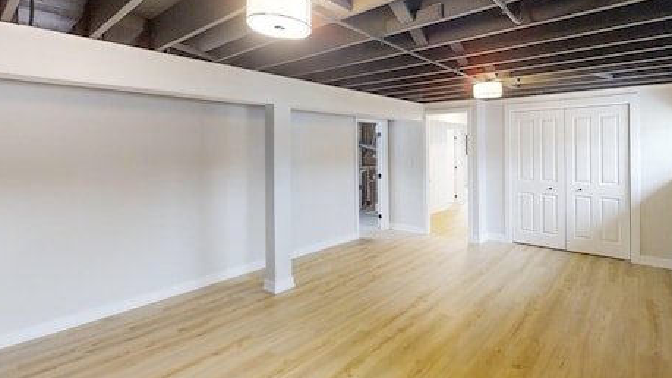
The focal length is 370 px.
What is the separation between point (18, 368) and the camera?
114 inches

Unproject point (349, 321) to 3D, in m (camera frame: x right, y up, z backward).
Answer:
(0.14, -1.15, -3.27)

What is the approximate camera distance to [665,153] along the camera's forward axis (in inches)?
163

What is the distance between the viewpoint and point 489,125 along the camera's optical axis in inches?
227

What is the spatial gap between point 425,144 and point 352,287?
130 inches

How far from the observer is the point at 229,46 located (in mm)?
3440

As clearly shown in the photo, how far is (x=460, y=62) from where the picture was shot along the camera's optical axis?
141 inches

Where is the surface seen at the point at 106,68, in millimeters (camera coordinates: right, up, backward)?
(-1674, 900, -3010)

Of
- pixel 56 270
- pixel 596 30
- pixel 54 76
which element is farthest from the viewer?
pixel 56 270

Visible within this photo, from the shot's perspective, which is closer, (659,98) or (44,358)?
(44,358)

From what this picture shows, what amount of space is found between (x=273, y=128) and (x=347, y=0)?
1912mm

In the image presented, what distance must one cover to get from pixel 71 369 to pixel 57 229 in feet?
3.99

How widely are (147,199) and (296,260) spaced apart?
6.72 feet

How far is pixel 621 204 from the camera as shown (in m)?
4.53

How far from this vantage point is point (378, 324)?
10.4ft

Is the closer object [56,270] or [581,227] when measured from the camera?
[56,270]

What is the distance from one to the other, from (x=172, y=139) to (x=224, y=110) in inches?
27.7

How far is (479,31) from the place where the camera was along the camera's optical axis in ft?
8.55

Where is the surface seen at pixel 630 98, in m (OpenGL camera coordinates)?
(3.79, 1.16, -4.35)

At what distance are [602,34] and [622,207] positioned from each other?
2.94m

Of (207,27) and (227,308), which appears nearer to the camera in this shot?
(207,27)

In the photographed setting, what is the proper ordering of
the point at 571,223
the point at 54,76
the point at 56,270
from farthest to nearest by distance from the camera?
the point at 571,223 > the point at 56,270 > the point at 54,76

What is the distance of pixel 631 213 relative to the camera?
4432 millimetres
